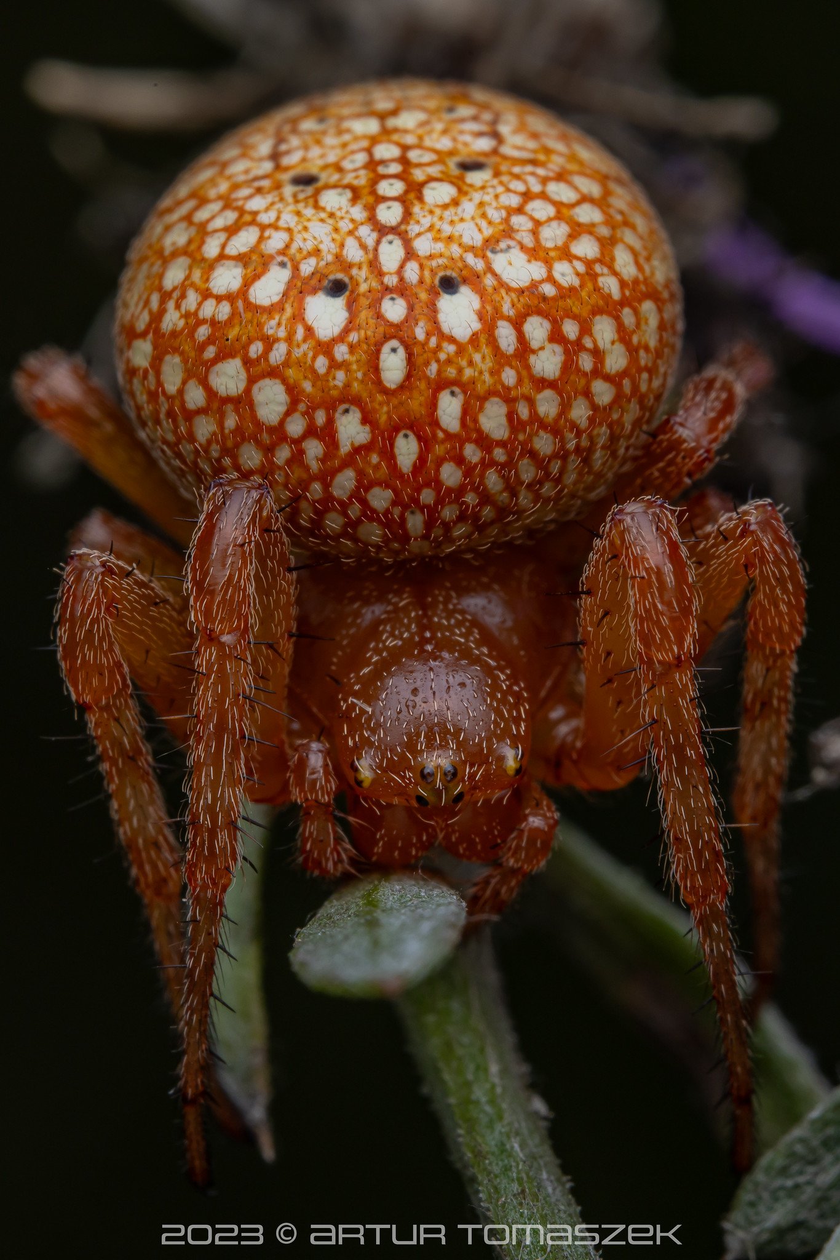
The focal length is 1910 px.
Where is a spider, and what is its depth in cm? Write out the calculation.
Pixel: (417, 527)
Edges: (342, 96), (742, 1162)
Size in pixels = sqrt((742 - 342)^2 + (1162 - 96)^2) = 1139 px
Real size ≈ 1.9 cm
Depth = focal length * real size / size in pixels = 1910 * 1.9 / 1139 = 3.2 cm
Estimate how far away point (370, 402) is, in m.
0.030
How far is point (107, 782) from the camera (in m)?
0.032
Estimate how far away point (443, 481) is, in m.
0.031
